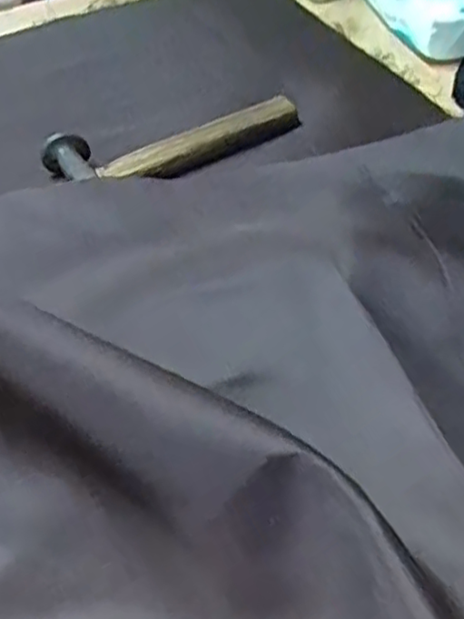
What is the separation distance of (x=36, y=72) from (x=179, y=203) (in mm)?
262

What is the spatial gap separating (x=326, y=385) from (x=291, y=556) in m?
0.11

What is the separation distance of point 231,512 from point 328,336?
12.9cm

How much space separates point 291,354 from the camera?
0.37 m

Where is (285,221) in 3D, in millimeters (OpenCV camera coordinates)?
(36, -59, 447)

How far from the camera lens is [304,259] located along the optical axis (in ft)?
1.36

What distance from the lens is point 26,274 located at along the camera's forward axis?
440 mm

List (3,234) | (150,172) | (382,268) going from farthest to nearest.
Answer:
(150,172) > (3,234) > (382,268)

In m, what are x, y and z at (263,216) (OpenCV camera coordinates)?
(0.022, -0.063, 0.453)

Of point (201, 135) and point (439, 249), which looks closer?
point (439, 249)

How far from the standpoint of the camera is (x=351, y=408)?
1.152 ft

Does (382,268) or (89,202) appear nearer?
(382,268)

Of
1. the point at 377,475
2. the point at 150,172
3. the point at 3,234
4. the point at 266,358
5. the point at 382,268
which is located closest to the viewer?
the point at 377,475

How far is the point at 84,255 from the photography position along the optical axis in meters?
0.45

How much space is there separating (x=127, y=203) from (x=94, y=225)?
0.096 feet

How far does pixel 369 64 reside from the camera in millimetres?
670

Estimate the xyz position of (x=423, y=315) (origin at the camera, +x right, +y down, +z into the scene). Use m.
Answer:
(0.113, 0.004, 0.393)

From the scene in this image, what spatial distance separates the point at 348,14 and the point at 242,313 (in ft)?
1.69

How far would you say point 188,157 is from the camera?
540mm

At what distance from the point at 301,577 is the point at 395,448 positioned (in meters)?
0.09

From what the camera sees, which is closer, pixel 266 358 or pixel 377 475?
pixel 377 475

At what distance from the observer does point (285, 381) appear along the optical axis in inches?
14.49

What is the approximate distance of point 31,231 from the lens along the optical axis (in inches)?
18.09
